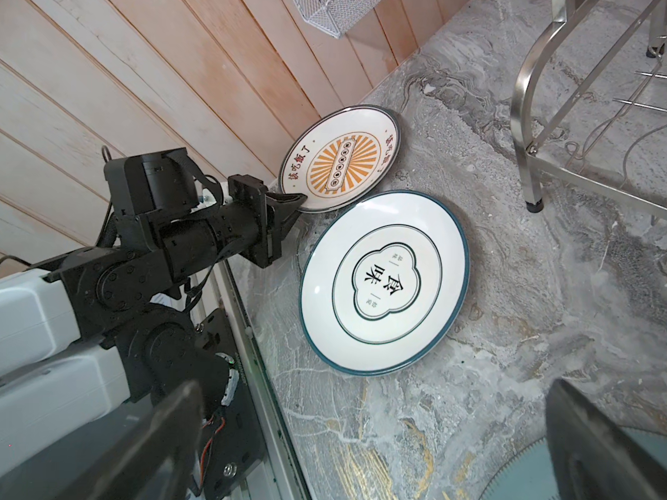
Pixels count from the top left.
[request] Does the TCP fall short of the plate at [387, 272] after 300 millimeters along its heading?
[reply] no
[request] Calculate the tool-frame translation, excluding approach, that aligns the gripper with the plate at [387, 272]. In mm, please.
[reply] right by 21 millimeters, down by 159 millimeters
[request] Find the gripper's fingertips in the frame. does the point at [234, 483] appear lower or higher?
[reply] lower
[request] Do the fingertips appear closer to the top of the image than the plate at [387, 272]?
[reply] no
